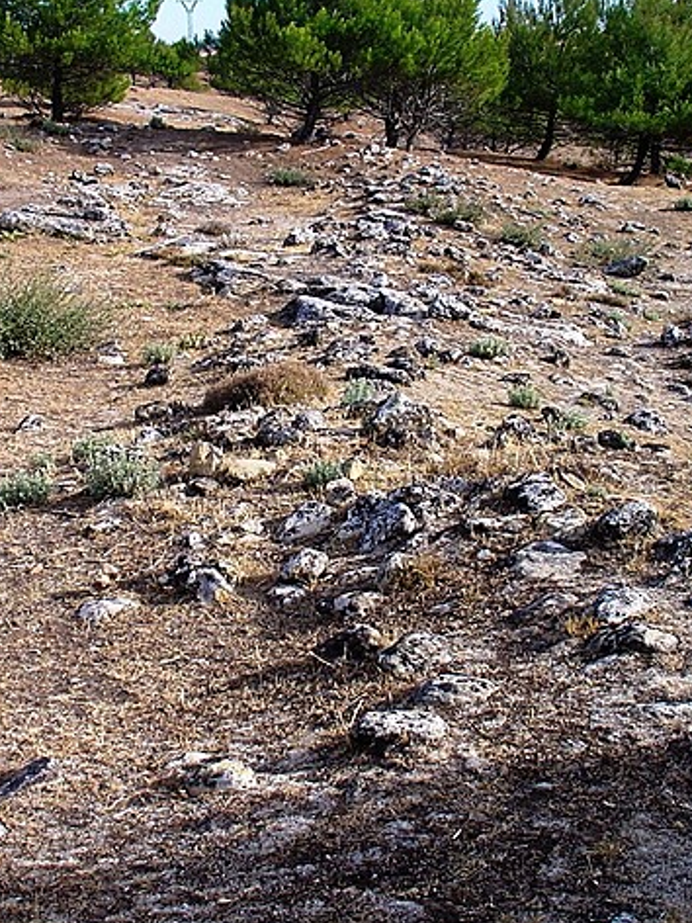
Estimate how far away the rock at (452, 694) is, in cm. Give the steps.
Edges: (415, 691), (494, 692)
True span ≈ 27.7 cm
Span in the image = √((494 − 415)² + (692 − 691)²) = 79 px
Focal length ≈ 1230 px
Distance from the camera = focal length × true span ÷ span in the image = 1230 × 27.7 ÷ 79 = 431.3 cm
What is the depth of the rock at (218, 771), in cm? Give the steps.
Edges: (170, 774), (256, 774)
True span ≈ 27.9 cm
Span in the image = 256 − 170 = 86 px
Distance from the camera = focal length × true span ÷ span in the image = 1230 × 27.9 ÷ 86 = 399.0 cm
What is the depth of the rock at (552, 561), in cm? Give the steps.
Edges: (512, 560), (585, 560)
True span ≈ 31.3 cm
Span in the image = 585 − 512 = 73 px
Distance from the camera = focal length × true span ÷ span in the image = 1230 × 31.3 ÷ 73 = 527.4 cm
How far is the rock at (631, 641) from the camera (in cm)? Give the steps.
Edges: (585, 645), (678, 642)
True span ≈ 33.5 cm
Span in the image = √((678 − 585)² + (645 − 642)²) = 93 px
Distance from the camera = focal length × true span ÷ span in the image = 1230 × 33.5 ÷ 93 = 443.1 cm
